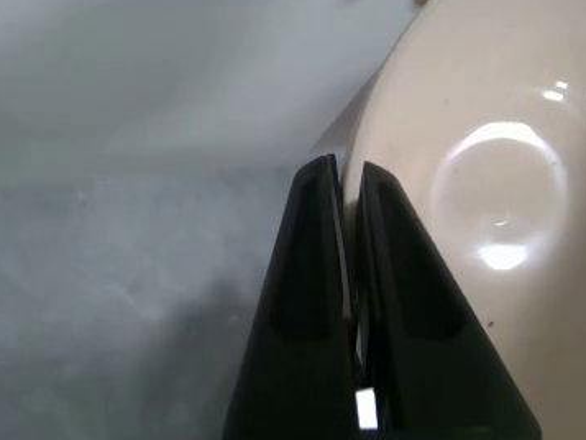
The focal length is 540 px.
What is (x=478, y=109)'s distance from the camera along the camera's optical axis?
0.160 m

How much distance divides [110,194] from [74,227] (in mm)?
65

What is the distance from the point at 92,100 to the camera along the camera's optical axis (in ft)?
1.346

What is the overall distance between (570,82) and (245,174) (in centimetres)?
65.7

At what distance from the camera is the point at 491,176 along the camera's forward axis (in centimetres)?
17.1

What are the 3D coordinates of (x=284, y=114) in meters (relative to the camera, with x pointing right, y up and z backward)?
(-0.008, 0.102, -0.515)

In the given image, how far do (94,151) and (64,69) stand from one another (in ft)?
0.631

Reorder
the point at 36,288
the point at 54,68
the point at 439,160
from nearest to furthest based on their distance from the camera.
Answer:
the point at 439,160
the point at 54,68
the point at 36,288

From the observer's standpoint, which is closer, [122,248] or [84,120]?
[84,120]

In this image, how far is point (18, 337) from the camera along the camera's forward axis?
704 mm

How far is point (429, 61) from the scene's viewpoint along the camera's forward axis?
13.3 centimetres

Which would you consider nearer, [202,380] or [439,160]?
[439,160]

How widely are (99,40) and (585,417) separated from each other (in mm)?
310

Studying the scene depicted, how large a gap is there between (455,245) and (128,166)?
0.504 meters

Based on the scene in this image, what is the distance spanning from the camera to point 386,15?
1.158ft

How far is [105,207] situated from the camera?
74.7 centimetres

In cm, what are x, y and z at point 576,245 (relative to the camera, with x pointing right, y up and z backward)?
(9.4, -0.8, -17.6)

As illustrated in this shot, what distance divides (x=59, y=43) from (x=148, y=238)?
1.510 feet

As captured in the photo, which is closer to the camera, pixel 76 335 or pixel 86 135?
pixel 86 135

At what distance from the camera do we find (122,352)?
2.389 feet

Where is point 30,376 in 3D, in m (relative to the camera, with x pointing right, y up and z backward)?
(-0.338, -0.202, -0.701)

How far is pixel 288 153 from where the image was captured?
0.664m

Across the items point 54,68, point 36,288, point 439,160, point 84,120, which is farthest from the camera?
point 36,288
